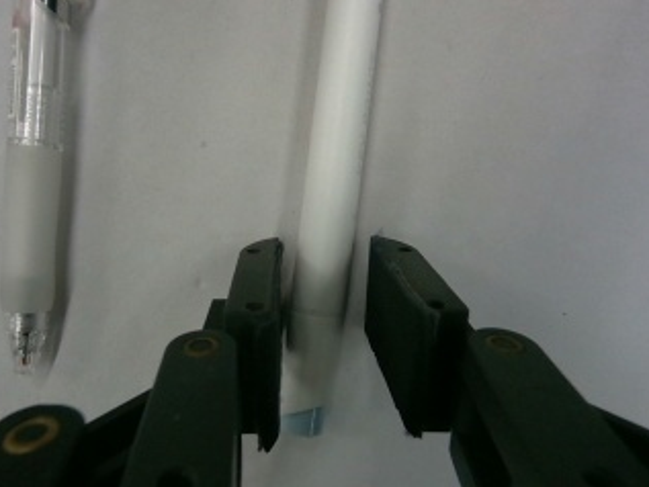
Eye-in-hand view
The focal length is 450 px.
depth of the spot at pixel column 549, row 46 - 11.4 centimetres
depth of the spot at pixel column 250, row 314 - 6.9 centimetres
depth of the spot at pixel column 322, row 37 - 11.1 centimetres
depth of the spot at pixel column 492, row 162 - 11.4 centimetres
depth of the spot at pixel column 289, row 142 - 11.1 centimetres
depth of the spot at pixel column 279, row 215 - 11.1 centimetres
